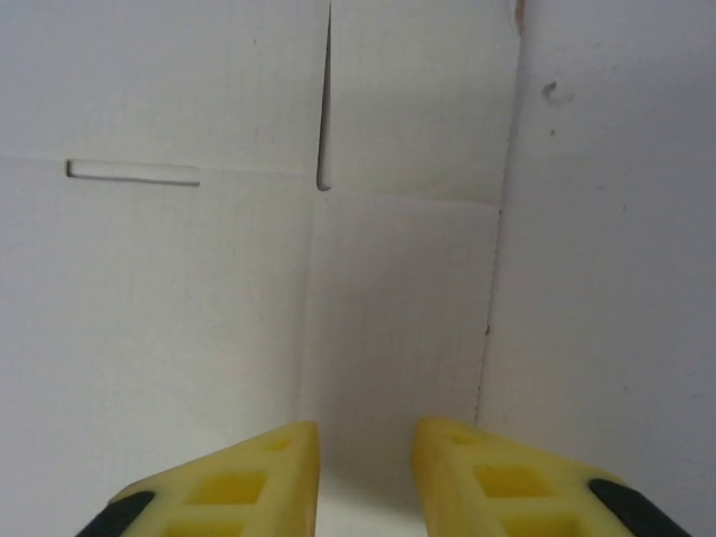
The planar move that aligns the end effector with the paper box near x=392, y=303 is 0.2 inches right and 1.1 inches up.
